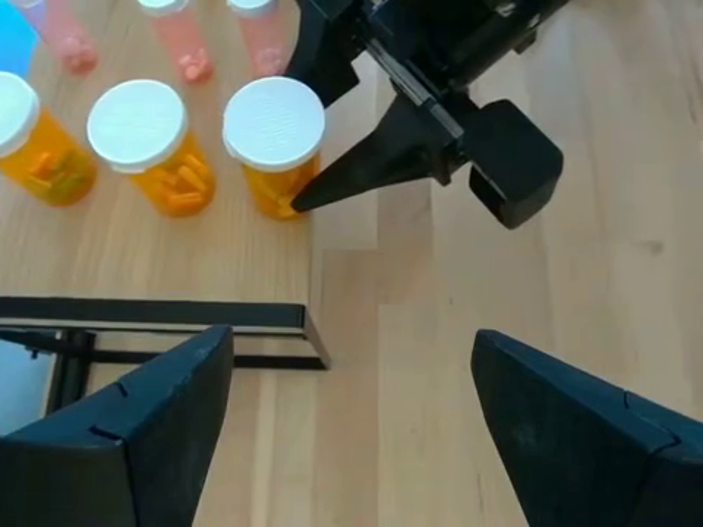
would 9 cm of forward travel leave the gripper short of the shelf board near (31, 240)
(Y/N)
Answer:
Y
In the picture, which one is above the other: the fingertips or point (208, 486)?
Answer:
In the picture, the fingertips are above point (208, 486).
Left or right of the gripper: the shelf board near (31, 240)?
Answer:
To center on the shelf board near (31, 240), the arm must translate left.
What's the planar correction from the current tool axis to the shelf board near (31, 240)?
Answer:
The sideways and vertical offset from the gripper's axis to the shelf board near (31, 240) is 17.7 cm to the left and 2.5 cm down.
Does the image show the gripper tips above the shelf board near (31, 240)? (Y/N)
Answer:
N.
